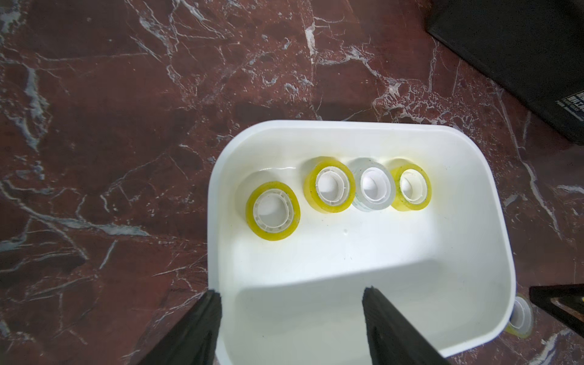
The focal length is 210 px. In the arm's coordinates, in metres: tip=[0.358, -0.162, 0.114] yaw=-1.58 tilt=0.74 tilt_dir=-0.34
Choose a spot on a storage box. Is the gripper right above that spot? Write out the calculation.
Storage box: at (348, 125)
Going straight down, the gripper lands at: (261, 265)
Gap right in the picture ≈ 0.055 m
Gap up in the picture ≈ 0.103 m
Picture right, in the arm's axes = (cos(yaw), sin(yaw)) = (cos(-1.58), sin(-1.58)) = (-0.009, -1.000)
Picture up, in the arm's axes = (-sin(yaw), cos(yaw)) = (1.000, -0.009)
Move = gap right × picture right + gap up × picture up = 0.055 × (-0.009, -1.000) + 0.103 × (1.000, -0.009) = (0.103, -0.056) m
Target = tip + move = (0.358, -0.162) + (0.103, -0.056) = (0.461, -0.218) m
Distance to move = √(0.103² + (-0.056)²) = 0.117 m
Lined up (within 0.02 m)? 0.117 ≥ 0.02, so no
